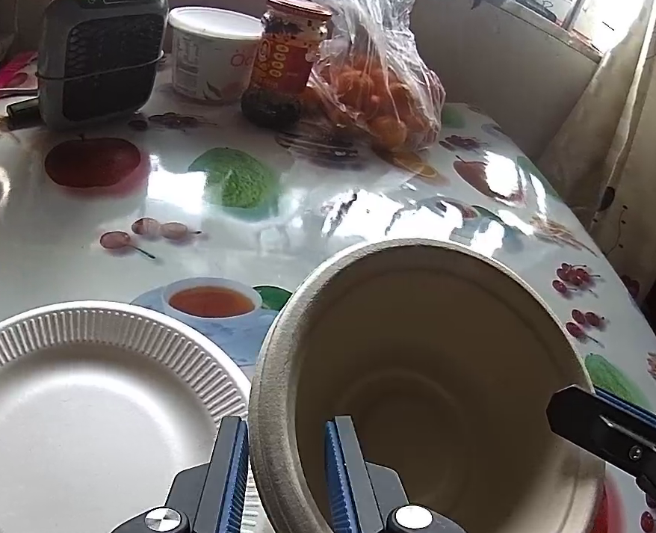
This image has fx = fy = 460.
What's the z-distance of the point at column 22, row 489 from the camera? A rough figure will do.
6 in
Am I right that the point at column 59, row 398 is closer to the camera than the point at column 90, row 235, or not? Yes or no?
yes
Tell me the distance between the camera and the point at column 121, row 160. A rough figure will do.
14 in
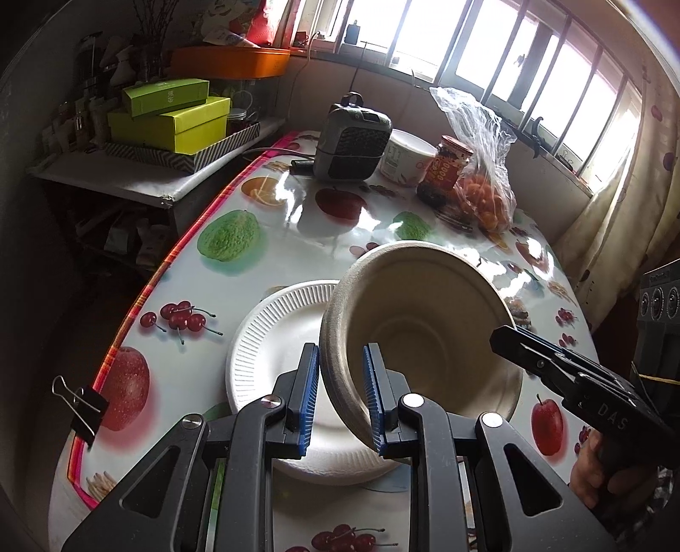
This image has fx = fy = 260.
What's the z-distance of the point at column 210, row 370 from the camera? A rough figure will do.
8 in
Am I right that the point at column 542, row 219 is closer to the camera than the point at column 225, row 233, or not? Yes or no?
no
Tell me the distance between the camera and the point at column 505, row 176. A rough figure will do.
18 in
